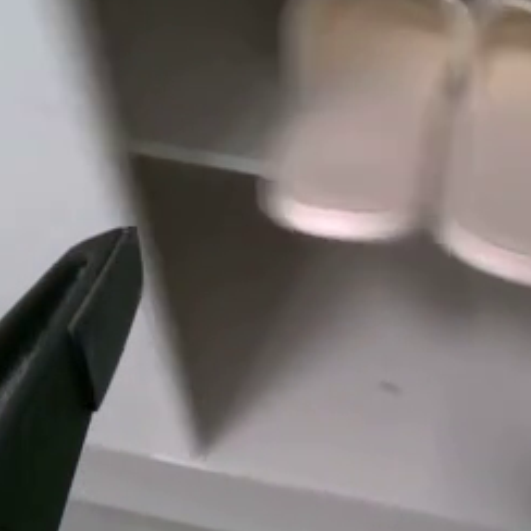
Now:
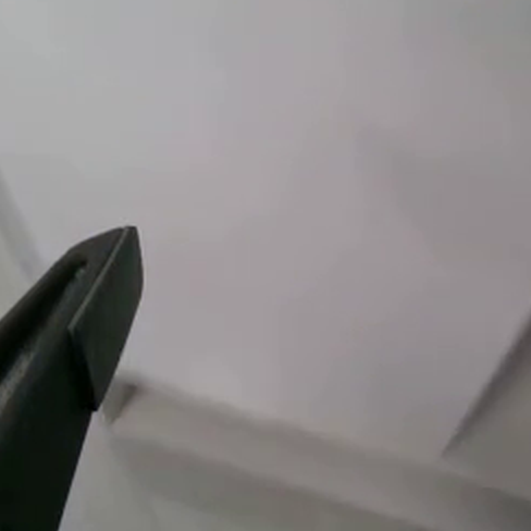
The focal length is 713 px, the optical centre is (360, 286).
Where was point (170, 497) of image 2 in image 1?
out of view
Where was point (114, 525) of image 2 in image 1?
out of view
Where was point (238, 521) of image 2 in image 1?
out of view
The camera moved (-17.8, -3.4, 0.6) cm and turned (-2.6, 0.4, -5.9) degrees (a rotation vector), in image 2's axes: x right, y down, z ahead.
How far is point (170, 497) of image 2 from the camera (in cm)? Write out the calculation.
Match in image 1: out of view, so can't triangulate
Depth ≈ 55.6 cm
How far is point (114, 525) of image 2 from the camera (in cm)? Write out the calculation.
Match in image 1: out of view, so can't triangulate
Depth ≈ 54.6 cm
